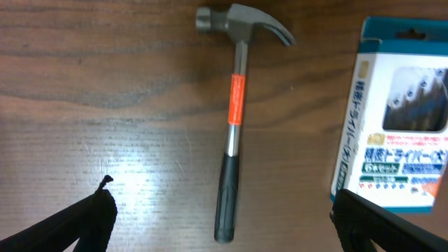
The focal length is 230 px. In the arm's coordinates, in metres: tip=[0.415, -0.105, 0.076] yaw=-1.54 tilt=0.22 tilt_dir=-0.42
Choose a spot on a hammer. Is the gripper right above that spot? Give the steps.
Hammer: at (236, 21)
Spot straight below the gripper: (211, 144)
Offset right in the image ~ 0.015 m
Offset up in the image ~ 0.087 m
Image right, in the arm's axes = (cos(yaw), sin(yaw)) = (cos(-1.54), sin(-1.54)) = (0.031, -1.000)
Image up, in the arm's axes = (-sin(yaw), cos(yaw)) = (1.000, 0.031)
Move = offset right * image right + offset up * image up = 0.015 * (0.031, -1.000) + 0.087 * (1.000, 0.031) = (0.087, -0.012) m
Goal = tip + move = (0.415, -0.105) + (0.087, -0.012) = (0.502, -0.117) m
Distance to move = sqrt(0.087**2 + (-0.012)**2) = 0.088 m
Lined up (within 0.02 m)? 0.088 >= 0.02, so no
